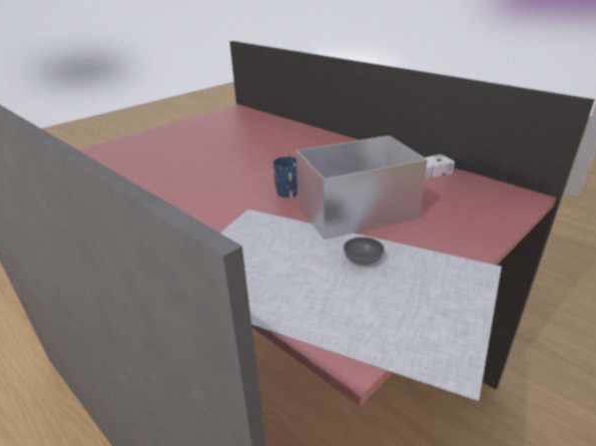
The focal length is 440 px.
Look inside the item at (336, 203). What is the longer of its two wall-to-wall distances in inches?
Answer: 10.8
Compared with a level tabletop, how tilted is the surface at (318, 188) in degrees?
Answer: 90
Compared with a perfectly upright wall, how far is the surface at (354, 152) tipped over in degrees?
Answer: 0
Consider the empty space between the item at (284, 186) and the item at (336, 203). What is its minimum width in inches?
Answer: 2.2
